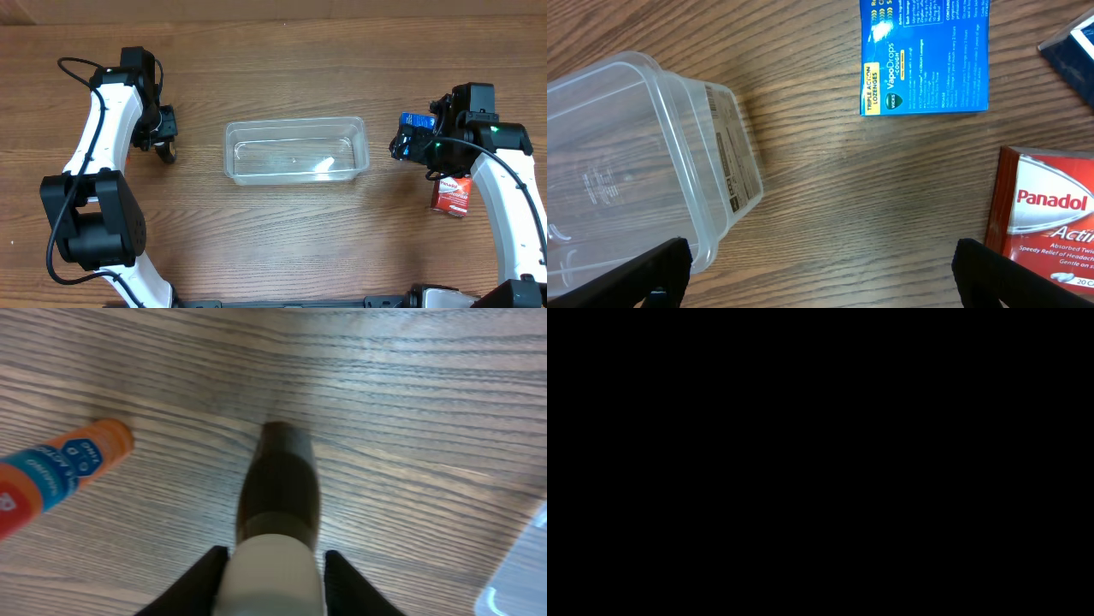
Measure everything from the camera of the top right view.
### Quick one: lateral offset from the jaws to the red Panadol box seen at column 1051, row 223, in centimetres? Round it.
Roughly 15 centimetres to the right for the red Panadol box seen at column 1051, row 223.

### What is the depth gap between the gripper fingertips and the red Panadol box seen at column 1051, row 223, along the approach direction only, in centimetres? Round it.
7 centimetres.

